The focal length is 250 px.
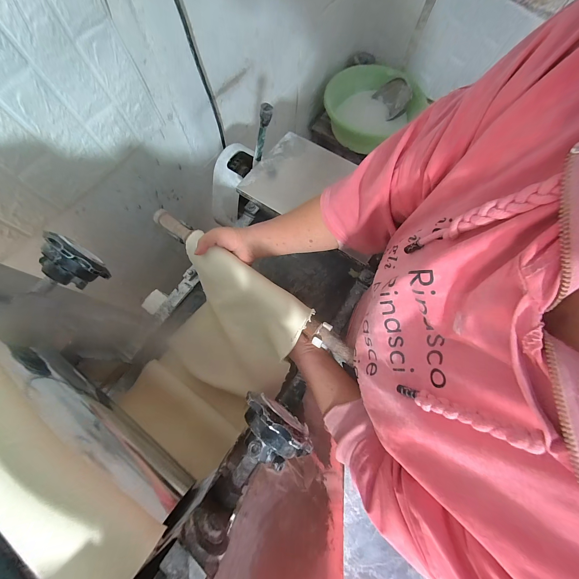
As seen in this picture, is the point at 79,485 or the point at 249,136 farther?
the point at 249,136

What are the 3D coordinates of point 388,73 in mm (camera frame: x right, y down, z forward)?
(493, -1072, 1220)

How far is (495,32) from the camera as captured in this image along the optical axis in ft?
3.384

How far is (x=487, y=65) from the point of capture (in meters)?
1.142

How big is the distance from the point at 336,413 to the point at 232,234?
0.337 metres

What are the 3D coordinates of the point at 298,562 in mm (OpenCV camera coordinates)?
(8, 244, 219)

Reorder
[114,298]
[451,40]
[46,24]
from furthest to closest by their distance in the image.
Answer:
[451,40], [114,298], [46,24]

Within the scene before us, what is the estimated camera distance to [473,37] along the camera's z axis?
1.054 meters

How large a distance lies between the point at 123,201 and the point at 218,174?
27.2 centimetres

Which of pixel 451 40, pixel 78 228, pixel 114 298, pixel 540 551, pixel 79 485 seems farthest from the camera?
pixel 451 40

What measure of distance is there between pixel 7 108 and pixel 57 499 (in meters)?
0.560

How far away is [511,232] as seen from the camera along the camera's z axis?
0.154m

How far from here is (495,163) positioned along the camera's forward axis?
17.1 cm

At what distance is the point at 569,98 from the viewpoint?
137 mm

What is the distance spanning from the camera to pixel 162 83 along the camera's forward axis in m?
0.569

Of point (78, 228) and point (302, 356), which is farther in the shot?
point (78, 228)

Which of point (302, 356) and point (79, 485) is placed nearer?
point (79, 485)

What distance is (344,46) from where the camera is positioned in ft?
3.990

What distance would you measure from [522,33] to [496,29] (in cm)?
12.0

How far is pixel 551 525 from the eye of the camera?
12.9cm

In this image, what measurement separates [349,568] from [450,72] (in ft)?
7.700

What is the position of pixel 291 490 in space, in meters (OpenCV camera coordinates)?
(0.003, 0.227, 0.278)

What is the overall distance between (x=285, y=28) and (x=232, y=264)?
1034mm
